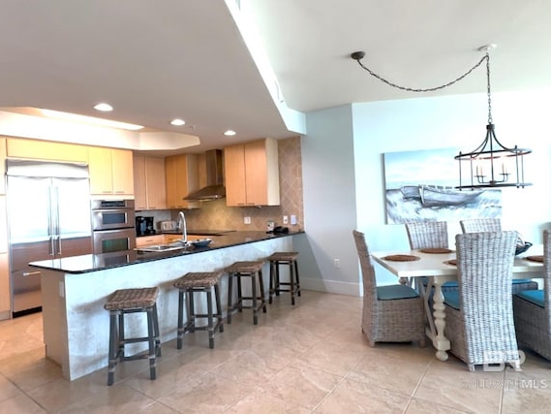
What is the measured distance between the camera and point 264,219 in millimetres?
5521

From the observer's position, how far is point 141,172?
6019 mm

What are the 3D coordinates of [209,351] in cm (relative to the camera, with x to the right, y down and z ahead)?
(-59, 129, 295)

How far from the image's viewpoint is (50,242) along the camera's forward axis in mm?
4349

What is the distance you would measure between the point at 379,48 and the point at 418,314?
2.36 meters

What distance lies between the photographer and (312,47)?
9.35 ft

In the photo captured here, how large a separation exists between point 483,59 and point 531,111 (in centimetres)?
151

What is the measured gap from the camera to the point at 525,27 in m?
2.70

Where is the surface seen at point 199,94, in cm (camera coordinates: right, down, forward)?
(-69, -102, 298)

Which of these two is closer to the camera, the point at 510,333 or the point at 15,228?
the point at 510,333

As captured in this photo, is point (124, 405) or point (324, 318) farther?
point (324, 318)

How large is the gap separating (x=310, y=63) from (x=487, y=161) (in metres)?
1.80

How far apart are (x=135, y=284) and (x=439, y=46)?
345 cm

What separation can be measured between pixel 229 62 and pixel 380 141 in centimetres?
281

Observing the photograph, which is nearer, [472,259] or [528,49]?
[472,259]

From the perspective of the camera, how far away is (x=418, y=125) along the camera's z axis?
4.43m

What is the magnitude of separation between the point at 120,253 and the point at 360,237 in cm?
238

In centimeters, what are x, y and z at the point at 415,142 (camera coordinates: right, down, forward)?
(188, -87, 445)

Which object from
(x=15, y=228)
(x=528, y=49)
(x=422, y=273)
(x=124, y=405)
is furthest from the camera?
(x=15, y=228)

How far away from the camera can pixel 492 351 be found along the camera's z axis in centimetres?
243

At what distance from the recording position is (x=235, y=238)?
4.32 meters

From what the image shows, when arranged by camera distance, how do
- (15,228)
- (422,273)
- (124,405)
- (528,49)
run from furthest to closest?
(15,228) → (528,49) → (422,273) → (124,405)

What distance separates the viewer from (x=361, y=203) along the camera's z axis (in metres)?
4.59
